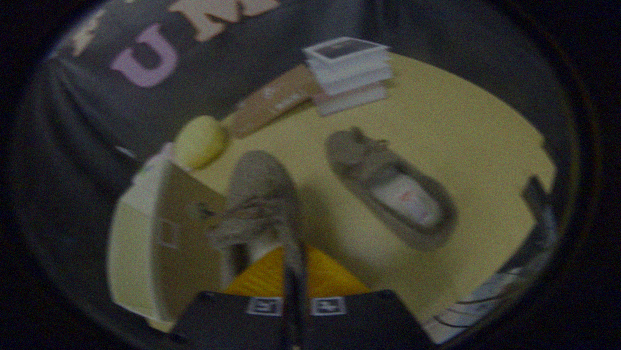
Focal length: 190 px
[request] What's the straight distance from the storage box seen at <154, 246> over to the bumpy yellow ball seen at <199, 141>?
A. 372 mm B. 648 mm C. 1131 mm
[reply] A
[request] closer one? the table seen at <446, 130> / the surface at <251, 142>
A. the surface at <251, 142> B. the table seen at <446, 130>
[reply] B
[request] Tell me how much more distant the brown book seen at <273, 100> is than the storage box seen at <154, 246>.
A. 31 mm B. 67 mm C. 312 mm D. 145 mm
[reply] C
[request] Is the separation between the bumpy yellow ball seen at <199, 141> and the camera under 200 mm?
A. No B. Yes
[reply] A
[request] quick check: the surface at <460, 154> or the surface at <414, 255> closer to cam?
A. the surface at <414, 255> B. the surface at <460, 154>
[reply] A
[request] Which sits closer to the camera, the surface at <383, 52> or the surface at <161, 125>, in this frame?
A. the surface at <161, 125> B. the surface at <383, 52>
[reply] B
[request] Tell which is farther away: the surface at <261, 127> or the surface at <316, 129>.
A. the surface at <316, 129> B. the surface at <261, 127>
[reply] B
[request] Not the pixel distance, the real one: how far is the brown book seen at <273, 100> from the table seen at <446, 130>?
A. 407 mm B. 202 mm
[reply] A
